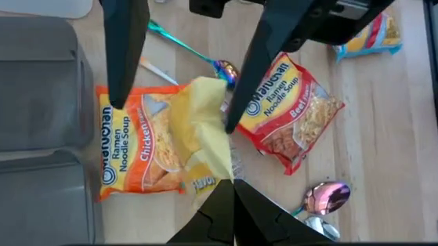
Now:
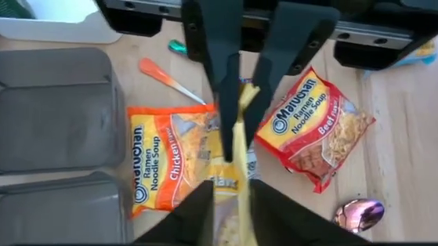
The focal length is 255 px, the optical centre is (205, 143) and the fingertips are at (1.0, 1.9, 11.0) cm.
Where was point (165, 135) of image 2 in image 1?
[136, 115]
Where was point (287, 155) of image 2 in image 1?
[259, 137]
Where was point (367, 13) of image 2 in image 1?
out of view
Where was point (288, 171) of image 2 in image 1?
[260, 154]
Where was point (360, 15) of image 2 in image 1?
out of view
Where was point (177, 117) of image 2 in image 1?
[148, 98]
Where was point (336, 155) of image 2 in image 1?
[307, 138]
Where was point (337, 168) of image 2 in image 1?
[307, 150]
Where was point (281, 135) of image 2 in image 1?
[254, 118]
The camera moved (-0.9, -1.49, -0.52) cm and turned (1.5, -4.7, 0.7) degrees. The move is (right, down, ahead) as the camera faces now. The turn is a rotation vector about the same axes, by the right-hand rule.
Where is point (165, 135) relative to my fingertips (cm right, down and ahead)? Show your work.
Match in image 1: (136, 115)
Lens distortion: small
Corrected for the turn = (136, 115) rotated by (-1.5, 4.7, -0.7) degrees = (158, 123)
Disparity in y = 123 - 135 = -12 px
Pixels from centre = 123 - 143 = -20 px
Depth = (focal length * move down - pixels from centre * move ahead) / disparity = (255 * (-1.49) - (-20) * (-0.52)) / (-12) = (-379.95 - 10.4) / (-12) = -390.35 / (-12) = 32.5 cm
Right of the camera = (x - centre x) * depth / focal length = (165 - 205) * 32.5 / 255 = -5.1 cm
Down from the camera = (y - centre y) * depth / focal length = (135 - 143) * 32.5 / 255 = -1.0 cm
From the fingertips = (right, down, depth) - fingertips = (-5.1, -1.0, 32.5) - (1.0, 1.9, 11.0) = (-6.1, -2.9, 21.5) cm
Between the fingers? no
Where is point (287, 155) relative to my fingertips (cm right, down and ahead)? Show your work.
Match in image 1: (259, 137)
Lens distortion: small
Corrected for the turn = (259, 137) rotated by (-1.5, 4.7, -0.7) degrees = (281, 143)
Disparity in y = 143 - 155 = -12 px
Pixels from centre = 143 - 143 = 0 px
Depth = (focal length * move down - pixels from centre * move ahead) / disparity = (255 * (-1.49) - 0 * (-0.52)) / (-12) = (-379.95 - 0) / (-12) = -379.95 / (-12) = 31.7 cm
Right of the camera = (x - centre x) * depth / focal length = (287 - 205) * 31.7 / 255 = 10.2 cm
Down from the camera = (y - centre y) * depth / focal length = (155 - 143) * 31.7 / 255 = 1.5 cm
From the fingertips = (right, down, depth) - fingertips = (10.2, 1.5, 31.7) - (1.0, 1.9, 11.0) = (9.2, -0.4, 20.7) cm
Between the fingers? no
